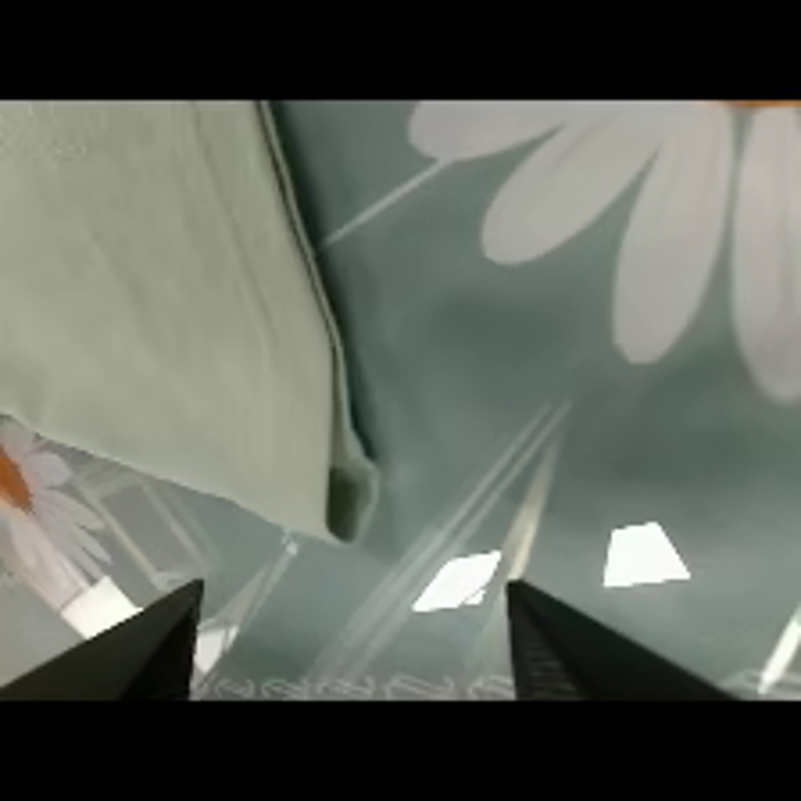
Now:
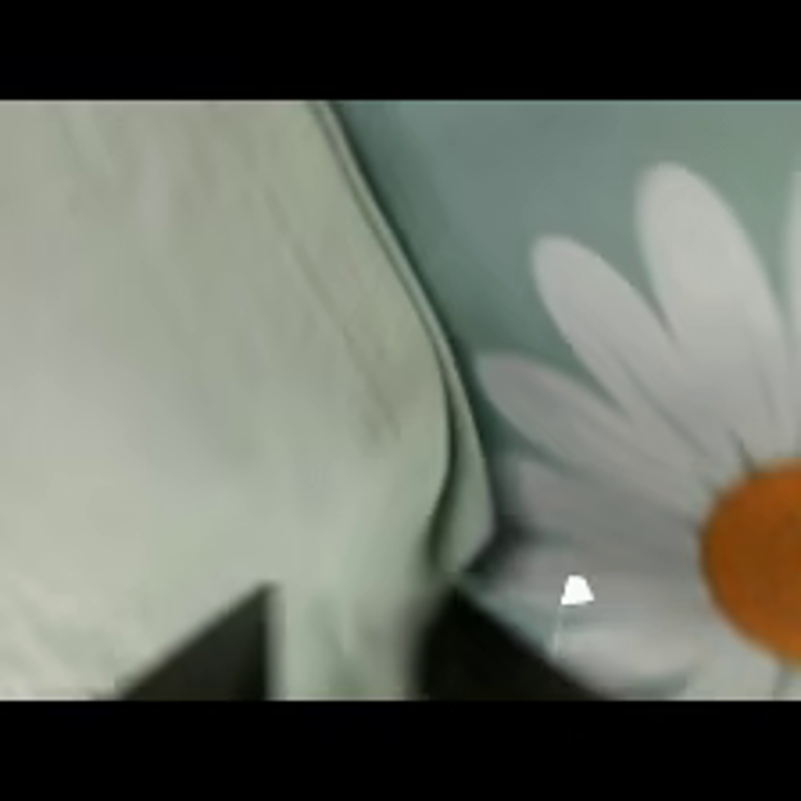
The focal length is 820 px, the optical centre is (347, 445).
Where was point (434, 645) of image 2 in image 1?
moved
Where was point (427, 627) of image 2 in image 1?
moved
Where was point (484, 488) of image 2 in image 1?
moved
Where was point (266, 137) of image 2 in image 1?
out of view
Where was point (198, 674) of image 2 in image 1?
on the gripper
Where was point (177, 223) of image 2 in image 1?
out of view
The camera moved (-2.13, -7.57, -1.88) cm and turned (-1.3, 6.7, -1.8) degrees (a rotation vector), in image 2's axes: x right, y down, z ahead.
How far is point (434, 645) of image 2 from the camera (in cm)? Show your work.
Same point in image 1: it moved, so can't triangulate
Depth ≈ 17.6 cm
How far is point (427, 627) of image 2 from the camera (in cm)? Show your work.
Same point in image 1: it moved, so can't triangulate
Depth ≈ 17.3 cm
